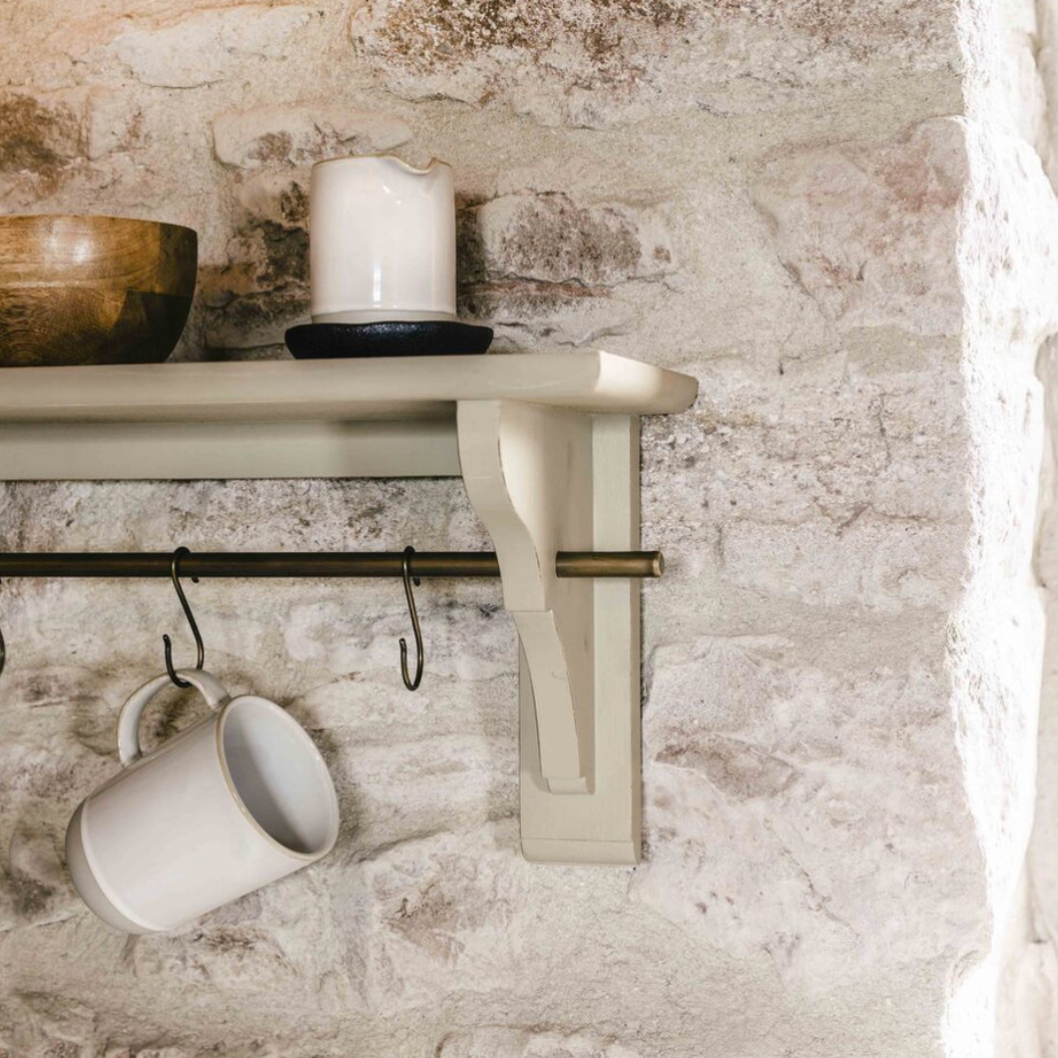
what depth is the dark glazed plate seen at (387, 338) at
I need it in cm. Answer in JSON.
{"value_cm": 73}
what depth is the metal s-hook seen at (413, 625) at
I need it in cm. Answer in JSON.
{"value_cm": 80}
what depth is pixel (7, 47) at
I need it in cm. Answer in JSON.
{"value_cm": 89}
what depth is the curved scroll bracket seen at (565, 617) at
I need it in cm. Answer in JSON.
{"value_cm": 76}
what depth is pixel (826, 891) at
I need it in cm. Answer in JSON.
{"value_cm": 80}
